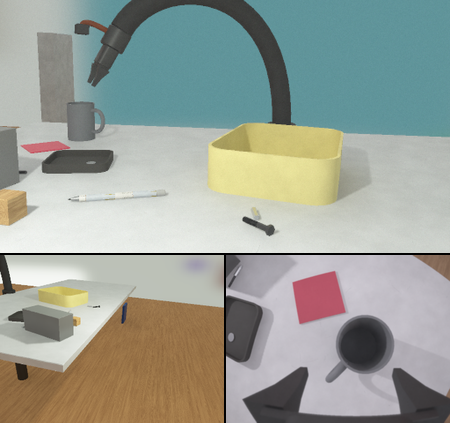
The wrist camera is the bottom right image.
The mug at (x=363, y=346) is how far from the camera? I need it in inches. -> The mug at (x=363, y=346) is at a depth of 10.0in.
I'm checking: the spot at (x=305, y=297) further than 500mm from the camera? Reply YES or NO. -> NO
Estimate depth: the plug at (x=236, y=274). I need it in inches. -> The camera is separated from the plug at (x=236, y=274) by 10.7in.
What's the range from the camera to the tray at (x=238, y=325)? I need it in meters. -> From the viewpoint of this photo, the tray at (x=238, y=325) is 0.269m away.
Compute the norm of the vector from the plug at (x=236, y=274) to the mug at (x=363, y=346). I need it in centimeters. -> The actual distance between the plug at (x=236, y=274) and the mug at (x=363, y=346) is close to 32.0cm.
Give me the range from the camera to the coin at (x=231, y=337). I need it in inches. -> The distance between the lens and the coin at (x=231, y=337) is 10.5in.
